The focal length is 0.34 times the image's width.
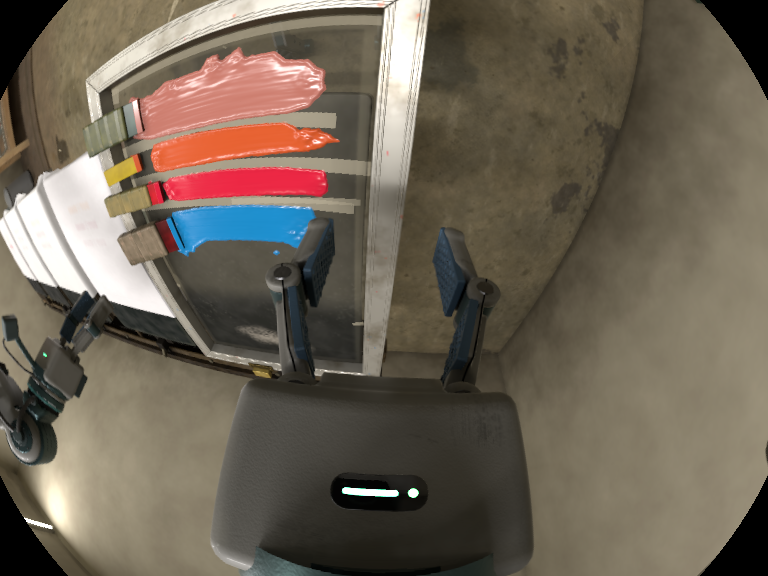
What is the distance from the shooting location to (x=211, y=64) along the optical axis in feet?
0.481

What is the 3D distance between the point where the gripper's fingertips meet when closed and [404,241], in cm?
112.9

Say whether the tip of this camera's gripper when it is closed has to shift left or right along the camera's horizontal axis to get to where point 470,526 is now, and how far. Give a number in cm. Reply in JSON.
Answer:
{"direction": "right", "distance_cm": 1.7}

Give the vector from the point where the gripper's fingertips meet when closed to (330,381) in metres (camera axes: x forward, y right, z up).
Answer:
(-0.074, -0.014, -0.043)

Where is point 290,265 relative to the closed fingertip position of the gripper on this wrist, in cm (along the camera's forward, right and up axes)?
(-3.2, -4.0, -1.0)

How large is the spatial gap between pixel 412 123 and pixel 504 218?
3.584 feet

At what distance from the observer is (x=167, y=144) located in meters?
0.202

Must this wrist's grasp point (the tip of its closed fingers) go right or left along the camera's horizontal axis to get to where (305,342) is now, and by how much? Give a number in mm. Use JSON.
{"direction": "left", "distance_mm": 26}

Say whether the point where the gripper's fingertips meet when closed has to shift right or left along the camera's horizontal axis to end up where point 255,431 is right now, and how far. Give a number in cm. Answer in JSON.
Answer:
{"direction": "left", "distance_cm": 2.8}

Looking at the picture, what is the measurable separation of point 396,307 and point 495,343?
0.906 metres

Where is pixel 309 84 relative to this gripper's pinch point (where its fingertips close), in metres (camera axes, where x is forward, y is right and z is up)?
(0.045, -0.070, 0.170)

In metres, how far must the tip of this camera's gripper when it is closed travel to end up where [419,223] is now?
1.080

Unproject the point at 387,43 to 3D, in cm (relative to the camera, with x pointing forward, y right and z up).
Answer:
(14.1, 0.3, 19.7)

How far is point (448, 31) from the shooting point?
56.4cm

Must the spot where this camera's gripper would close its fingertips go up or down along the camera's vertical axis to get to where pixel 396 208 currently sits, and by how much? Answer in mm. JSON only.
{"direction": "up", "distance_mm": 62}

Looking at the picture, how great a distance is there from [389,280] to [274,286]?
237 millimetres

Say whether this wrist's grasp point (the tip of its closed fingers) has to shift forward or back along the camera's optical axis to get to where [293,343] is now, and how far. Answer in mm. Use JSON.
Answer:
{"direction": "back", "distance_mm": 57}

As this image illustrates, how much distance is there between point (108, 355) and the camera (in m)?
1.428

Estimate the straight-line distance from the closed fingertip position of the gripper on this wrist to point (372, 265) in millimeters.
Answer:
175

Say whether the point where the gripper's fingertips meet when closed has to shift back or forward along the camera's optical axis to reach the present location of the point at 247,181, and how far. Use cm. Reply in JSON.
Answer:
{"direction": "forward", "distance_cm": 11.6}
